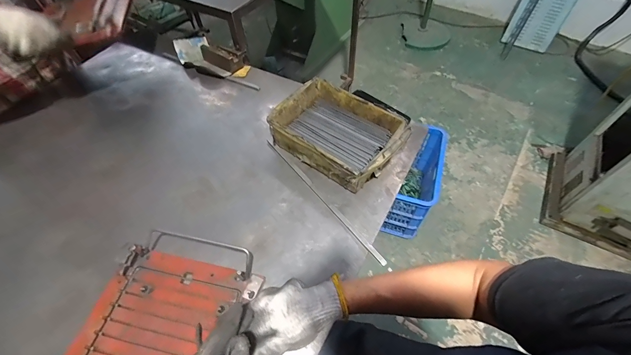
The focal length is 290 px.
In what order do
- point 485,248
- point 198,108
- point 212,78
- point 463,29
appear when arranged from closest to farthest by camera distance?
1. point 198,108
2. point 212,78
3. point 485,248
4. point 463,29

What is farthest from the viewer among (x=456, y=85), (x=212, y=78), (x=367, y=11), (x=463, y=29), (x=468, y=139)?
(x=367, y=11)

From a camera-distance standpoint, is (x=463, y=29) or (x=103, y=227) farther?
(x=463, y=29)

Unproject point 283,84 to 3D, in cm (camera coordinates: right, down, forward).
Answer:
(-8.7, -25.0, 78.5)

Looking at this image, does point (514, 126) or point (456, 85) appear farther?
point (456, 85)

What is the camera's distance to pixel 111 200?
57.0cm

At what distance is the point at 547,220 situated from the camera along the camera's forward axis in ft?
4.138

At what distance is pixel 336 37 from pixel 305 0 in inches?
13.10

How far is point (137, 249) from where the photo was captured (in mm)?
493

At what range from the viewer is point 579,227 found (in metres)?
1.195

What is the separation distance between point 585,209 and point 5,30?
180.7cm

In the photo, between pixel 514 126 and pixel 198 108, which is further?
pixel 514 126

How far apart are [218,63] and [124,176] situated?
0.401m

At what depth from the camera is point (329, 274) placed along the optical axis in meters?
0.498

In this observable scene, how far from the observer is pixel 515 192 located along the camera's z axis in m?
1.377

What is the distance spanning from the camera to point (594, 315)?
0.724ft

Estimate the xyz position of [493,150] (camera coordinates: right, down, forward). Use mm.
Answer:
(923, -141, 1515)

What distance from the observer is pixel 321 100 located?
697 mm

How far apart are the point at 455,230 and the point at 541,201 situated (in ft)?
1.464

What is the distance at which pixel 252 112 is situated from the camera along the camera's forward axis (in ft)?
2.352

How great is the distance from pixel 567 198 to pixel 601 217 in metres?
0.122

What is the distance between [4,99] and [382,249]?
130.5 cm

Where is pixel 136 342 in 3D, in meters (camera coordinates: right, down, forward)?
(-0.261, 0.241, 0.427)
